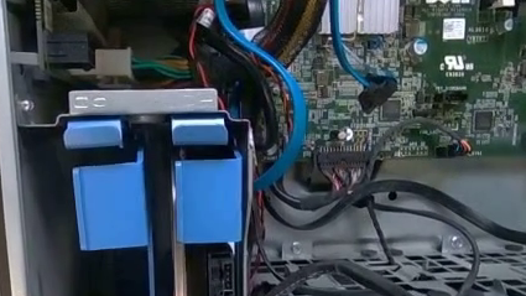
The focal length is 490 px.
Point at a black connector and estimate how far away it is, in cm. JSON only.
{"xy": [383, 87], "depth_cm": 27.7}
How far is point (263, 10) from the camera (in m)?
0.24
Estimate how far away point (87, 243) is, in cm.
15.0
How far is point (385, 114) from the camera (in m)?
0.28
